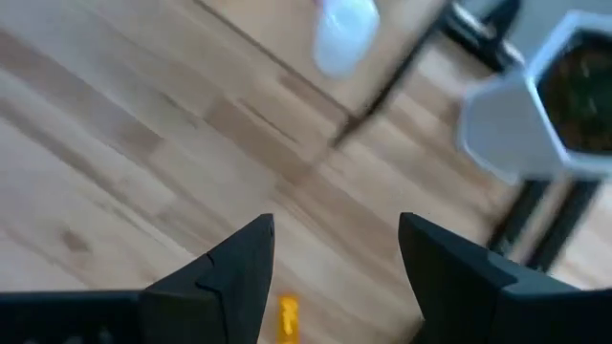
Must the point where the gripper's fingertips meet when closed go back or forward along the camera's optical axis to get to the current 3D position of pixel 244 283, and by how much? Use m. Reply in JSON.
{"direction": "back", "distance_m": 0.037}

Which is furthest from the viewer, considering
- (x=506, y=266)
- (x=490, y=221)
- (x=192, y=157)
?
(x=490, y=221)

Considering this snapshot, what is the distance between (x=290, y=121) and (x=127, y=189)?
20.6cm

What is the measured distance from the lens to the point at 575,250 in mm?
397

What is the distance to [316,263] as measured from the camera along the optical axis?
372 millimetres

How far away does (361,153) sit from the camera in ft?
1.270

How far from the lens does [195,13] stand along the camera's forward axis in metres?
0.377

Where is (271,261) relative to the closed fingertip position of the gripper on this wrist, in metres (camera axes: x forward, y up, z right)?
(-0.009, -0.011, -0.024)

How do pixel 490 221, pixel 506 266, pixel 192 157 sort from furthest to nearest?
pixel 490 221, pixel 192 157, pixel 506 266

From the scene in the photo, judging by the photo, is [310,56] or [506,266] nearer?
[506,266]

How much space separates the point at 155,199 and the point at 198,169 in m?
0.060

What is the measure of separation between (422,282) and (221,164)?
1.035ft

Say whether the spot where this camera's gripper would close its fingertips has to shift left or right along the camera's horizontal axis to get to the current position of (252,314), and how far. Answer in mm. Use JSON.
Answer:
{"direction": "left", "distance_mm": 26}

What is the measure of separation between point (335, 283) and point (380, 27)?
329 mm

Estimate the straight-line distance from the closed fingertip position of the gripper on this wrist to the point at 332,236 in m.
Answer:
0.274

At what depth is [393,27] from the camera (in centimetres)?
40.2

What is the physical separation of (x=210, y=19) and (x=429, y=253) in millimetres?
395

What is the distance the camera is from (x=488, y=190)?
40.0 centimetres

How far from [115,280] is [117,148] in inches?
5.95

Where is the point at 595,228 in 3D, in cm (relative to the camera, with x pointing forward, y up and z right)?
(40.3, -7.6, 37.2)

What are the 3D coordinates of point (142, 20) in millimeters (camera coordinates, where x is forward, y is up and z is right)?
(371, 183, -205)

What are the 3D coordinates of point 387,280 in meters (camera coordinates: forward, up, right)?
(0.379, -0.134, 0.093)

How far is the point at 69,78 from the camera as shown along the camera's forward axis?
0.358 meters

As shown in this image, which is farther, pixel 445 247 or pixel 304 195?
pixel 304 195

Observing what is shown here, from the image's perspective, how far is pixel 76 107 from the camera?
357mm

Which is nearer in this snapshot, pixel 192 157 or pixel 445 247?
pixel 445 247

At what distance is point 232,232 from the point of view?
365 millimetres
